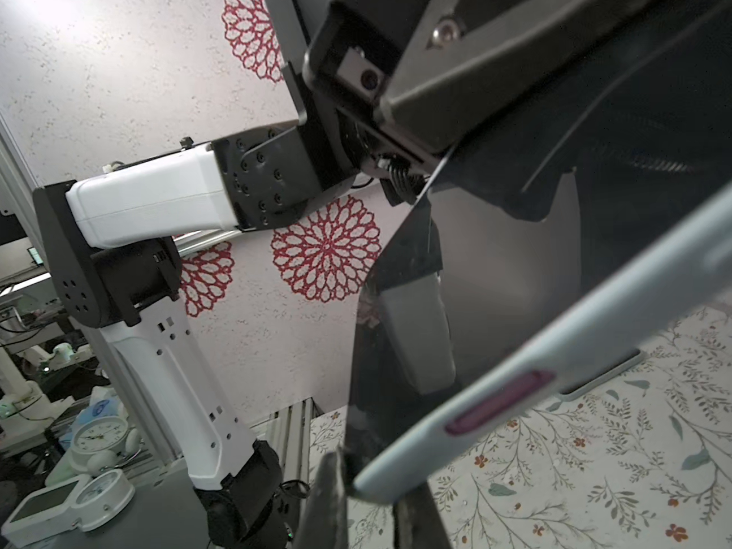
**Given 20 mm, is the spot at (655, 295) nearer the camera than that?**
no

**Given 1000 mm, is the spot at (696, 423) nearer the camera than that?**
yes

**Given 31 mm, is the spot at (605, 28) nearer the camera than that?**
no

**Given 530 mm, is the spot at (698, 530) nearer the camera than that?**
yes

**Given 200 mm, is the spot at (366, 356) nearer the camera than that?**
yes

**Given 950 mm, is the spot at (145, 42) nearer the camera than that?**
yes

